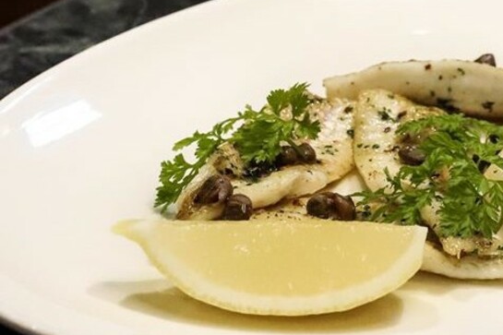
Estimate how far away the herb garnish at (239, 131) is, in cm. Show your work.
Opposite edges: (158, 185), (321, 99)
Physical size ≈ 5.5 cm
Size in the image = √((321 − 158)² + (185 − 99)²) = 184 px
Focal length ≈ 1610 px
Distance = focal length × physical size / size in the image = 1610 × 5.5 / 184 = 48.1 cm
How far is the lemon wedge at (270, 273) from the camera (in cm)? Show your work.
Opposite edges: (113, 232), (427, 232)
Physical size ≈ 8.1 cm
Size in the image = 427 − 113 = 314 px
Distance = focal length × physical size / size in the image = 1610 × 8.1 / 314 = 41.5 cm
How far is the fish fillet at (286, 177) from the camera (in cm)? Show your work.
Opposite edges: (174, 215), (353, 127)
Physical size ≈ 5.9 cm
Size in the image = √((353 − 174)² + (215 − 127)²) = 199 px
Distance = focal length × physical size / size in the image = 1610 × 5.9 / 199 = 47.7 cm
